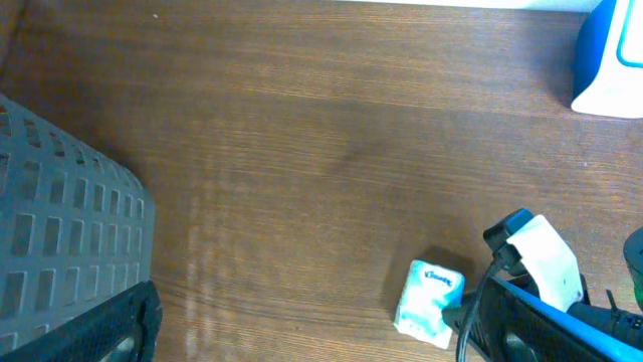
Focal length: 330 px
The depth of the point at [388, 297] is 363 mm.
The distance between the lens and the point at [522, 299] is 79 mm.
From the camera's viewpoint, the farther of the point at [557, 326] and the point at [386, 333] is the point at [386, 333].
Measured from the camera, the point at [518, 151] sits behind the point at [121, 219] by 62 mm.
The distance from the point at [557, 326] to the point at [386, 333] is 317 mm.
